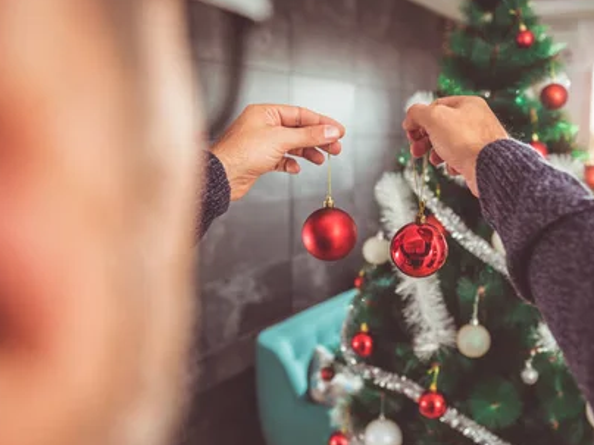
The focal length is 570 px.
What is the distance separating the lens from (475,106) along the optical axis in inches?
22.0

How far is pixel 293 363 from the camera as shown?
2.05 metres

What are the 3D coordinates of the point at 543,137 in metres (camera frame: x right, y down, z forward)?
(0.52, -0.18, 1.19)

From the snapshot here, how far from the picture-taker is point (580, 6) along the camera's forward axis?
3427 mm

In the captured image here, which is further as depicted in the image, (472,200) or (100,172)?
(472,200)

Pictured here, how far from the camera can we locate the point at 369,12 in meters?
2.84

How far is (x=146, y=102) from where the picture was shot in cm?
104

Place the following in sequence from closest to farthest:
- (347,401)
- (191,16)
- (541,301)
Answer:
(541,301) → (347,401) → (191,16)

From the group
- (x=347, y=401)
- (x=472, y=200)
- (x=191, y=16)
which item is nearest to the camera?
(x=472, y=200)

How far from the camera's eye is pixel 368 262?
132 cm

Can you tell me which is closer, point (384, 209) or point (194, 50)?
point (384, 209)

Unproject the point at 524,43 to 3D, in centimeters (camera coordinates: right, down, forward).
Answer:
(47, -37, 116)

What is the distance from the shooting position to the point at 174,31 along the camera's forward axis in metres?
1.65

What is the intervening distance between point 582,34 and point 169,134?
3.43 metres

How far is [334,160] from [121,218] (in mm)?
1965

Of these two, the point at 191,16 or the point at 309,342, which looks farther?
the point at 309,342

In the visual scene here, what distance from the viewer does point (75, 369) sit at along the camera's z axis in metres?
0.57

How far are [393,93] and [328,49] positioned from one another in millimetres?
680

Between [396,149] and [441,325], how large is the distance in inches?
81.8

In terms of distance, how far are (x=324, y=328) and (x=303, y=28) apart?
1224 millimetres

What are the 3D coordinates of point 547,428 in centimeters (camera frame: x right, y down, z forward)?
(54, 44, 120)

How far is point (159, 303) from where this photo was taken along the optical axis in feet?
5.79

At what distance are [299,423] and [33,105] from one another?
177 centimetres
